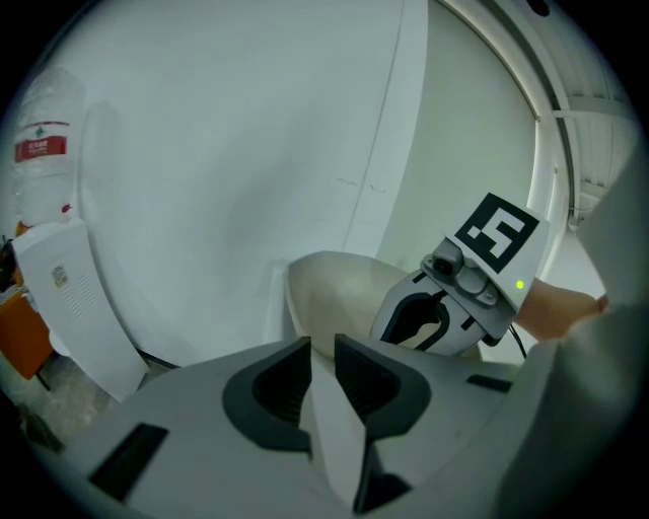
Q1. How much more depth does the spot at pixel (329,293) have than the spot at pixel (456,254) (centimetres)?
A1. 20.5

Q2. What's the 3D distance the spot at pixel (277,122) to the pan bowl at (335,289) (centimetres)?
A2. 36.9

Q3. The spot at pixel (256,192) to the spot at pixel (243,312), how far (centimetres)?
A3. 33.2

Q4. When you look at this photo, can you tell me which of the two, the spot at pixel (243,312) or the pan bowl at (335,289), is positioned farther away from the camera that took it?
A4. spot at pixel (243,312)

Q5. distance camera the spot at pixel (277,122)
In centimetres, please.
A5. 24.0

